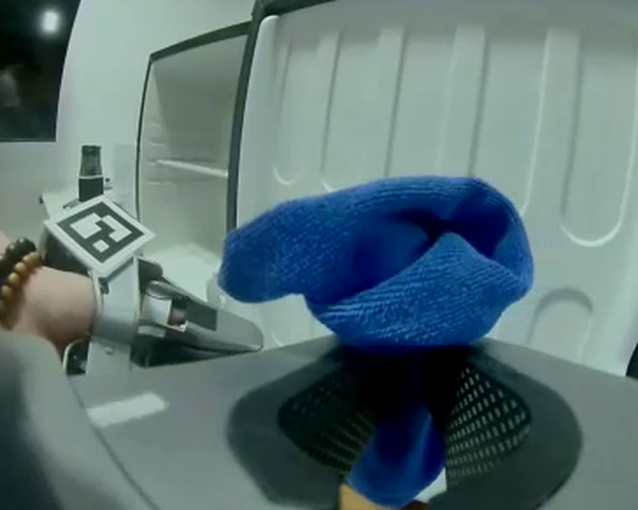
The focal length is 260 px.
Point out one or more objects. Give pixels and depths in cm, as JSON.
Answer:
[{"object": "blue cloth", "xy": [382, 256], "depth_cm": 7.7}]

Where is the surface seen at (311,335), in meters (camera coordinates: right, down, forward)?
(-0.010, 0.082, 0.280)

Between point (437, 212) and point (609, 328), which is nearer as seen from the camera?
point (437, 212)

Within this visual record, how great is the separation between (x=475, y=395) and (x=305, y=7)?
0.989 feet

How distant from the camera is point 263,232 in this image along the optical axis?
0.248 feet

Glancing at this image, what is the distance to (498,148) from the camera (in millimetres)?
129

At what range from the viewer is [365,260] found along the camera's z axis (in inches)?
2.99

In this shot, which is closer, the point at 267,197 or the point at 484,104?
the point at 484,104

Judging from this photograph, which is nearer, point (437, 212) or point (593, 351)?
point (437, 212)

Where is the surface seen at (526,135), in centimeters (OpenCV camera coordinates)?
(12.2, -7.0, 11.5)

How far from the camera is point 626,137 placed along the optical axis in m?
0.074

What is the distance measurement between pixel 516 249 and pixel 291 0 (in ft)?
0.910

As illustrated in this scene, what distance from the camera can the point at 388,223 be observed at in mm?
74

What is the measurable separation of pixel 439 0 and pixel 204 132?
0.624 metres

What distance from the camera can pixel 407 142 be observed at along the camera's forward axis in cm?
16.7

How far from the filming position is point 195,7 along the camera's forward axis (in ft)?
4.758

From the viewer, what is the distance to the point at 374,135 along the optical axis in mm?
182

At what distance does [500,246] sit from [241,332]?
0.699 feet
